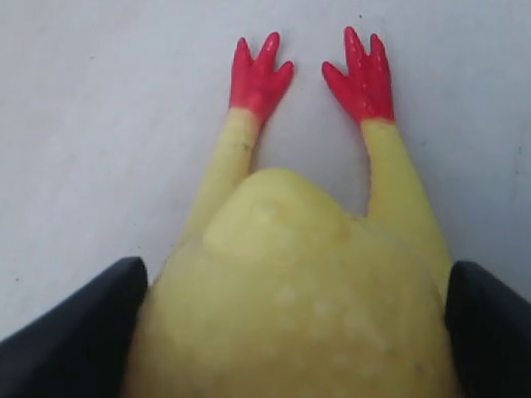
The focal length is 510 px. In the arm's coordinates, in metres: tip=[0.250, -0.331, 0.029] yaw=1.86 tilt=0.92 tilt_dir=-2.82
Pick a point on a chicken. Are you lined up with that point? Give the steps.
Chicken: at (290, 316)
Spot straight below the gripper: (301, 294)
Gap right in the picture: about -0.002 m
Gap up in the picture: about -0.012 m
Picture right, in the arm's axes = (cos(yaw), sin(yaw)) = (cos(1.86), sin(1.86)) = (-0.285, 0.958)
Picture up, in the arm's axes = (-sin(yaw), cos(yaw)) = (-0.958, -0.285)
Move = gap right * picture right + gap up * picture up = -0.002 * (-0.285, 0.958) + (-0.012) * (-0.958, -0.285) = (0.012, 0.002) m
Target = tip + move = (0.250, -0.331) + (0.012, 0.002) = (0.262, -0.329) m
Length of the move = sqrt(0.012^2 + 0.002^2) = 0.012 m
Lined up (within 0.02 m)? 0.012 < 0.02, so yes
